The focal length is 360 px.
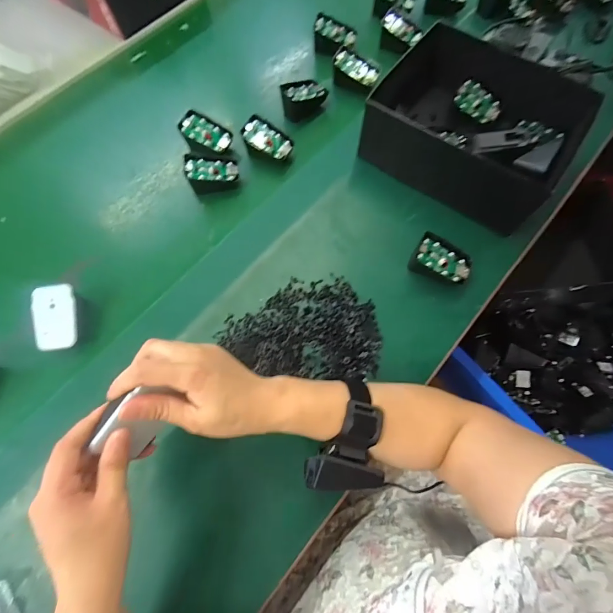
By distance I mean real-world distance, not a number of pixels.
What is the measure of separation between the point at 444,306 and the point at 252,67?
25.97 inches

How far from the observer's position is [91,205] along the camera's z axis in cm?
56.3

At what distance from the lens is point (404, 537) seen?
1.245ft

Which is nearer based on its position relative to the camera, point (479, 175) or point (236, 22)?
point (479, 175)

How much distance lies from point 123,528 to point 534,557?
0.26 meters

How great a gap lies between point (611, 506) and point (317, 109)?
0.55 meters

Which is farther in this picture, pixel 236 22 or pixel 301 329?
pixel 236 22

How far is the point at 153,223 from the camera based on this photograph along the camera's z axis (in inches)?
19.43

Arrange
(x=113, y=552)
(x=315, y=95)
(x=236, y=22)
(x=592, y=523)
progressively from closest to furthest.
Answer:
1. (x=592, y=523)
2. (x=113, y=552)
3. (x=315, y=95)
4. (x=236, y=22)

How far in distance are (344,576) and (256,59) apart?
0.89 metres

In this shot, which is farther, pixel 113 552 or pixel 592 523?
pixel 113 552

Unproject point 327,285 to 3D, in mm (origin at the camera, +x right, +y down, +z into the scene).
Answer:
(26, -25, 430)

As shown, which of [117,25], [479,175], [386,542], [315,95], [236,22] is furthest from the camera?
[236,22]

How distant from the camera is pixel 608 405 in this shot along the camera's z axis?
63.0 centimetres

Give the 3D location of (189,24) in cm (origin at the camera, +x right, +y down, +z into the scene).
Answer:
(-19.6, -47.2, 59.7)

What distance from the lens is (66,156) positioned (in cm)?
51.0

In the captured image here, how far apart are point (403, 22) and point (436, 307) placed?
0.45 metres

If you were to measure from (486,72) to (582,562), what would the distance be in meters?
0.55

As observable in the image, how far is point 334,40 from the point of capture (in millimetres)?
551

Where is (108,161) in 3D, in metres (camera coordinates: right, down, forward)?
(-0.317, -0.231, 0.570)

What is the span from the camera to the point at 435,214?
0.48 metres

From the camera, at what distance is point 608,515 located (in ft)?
0.62

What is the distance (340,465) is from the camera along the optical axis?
1.018 ft
